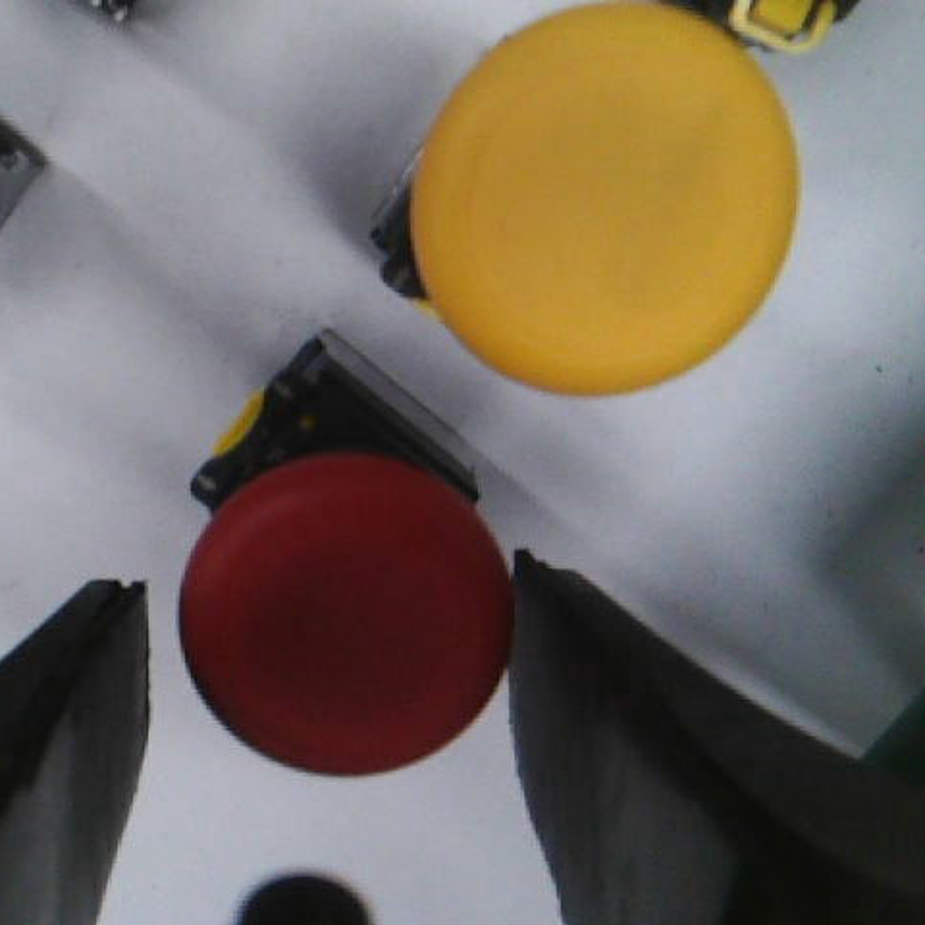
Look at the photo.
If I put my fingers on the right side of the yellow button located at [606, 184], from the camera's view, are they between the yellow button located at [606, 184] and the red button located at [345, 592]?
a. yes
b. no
b
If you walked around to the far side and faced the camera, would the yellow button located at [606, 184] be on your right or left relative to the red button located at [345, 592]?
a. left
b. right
a
